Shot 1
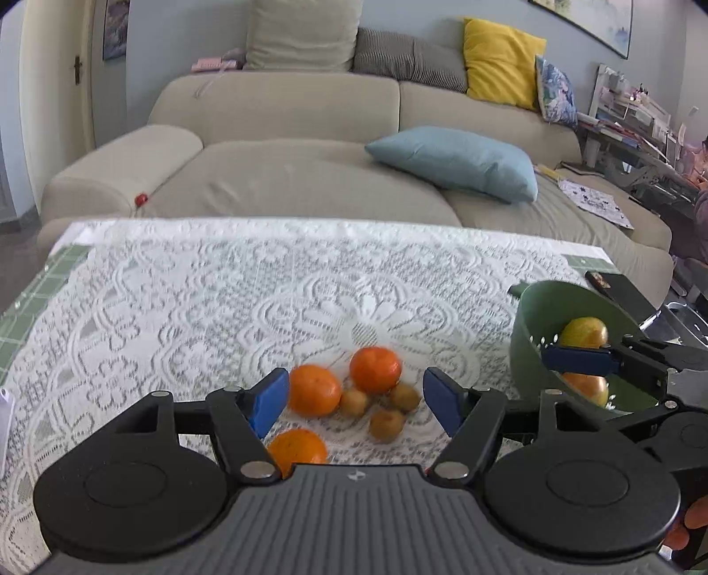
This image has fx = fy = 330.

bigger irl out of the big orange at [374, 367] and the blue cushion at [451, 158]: the blue cushion
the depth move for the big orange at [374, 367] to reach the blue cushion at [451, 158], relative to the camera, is farther
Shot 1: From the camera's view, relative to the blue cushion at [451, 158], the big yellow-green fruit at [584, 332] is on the right.
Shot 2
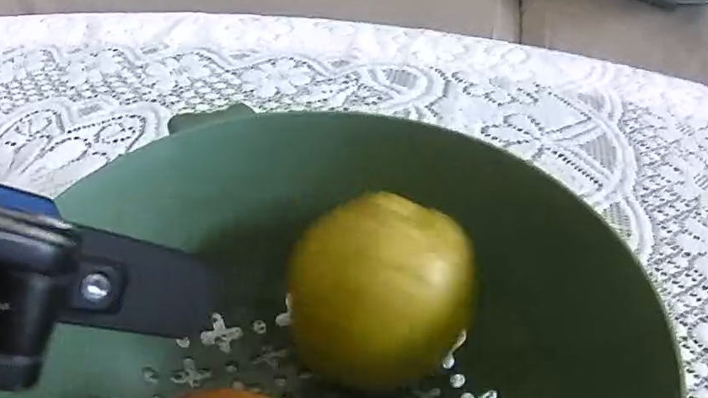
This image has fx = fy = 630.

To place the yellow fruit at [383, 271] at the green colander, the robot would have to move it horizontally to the right in the image.
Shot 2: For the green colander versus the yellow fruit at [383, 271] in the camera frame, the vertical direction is down.
